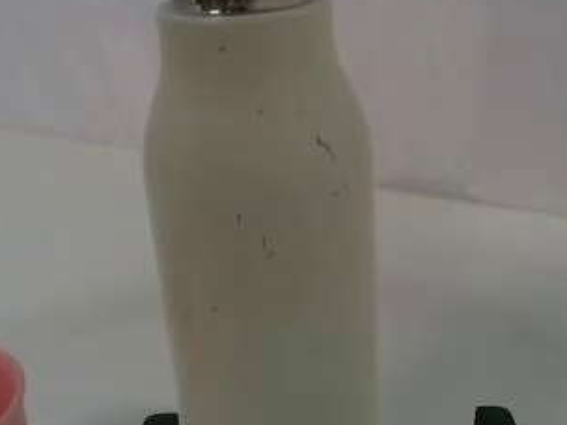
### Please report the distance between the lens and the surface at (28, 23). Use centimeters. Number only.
67

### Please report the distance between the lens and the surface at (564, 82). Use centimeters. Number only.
46

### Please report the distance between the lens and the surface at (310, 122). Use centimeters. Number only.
20

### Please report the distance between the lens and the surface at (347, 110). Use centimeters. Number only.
21

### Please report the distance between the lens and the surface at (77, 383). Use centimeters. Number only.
39

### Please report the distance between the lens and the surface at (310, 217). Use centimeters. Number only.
21

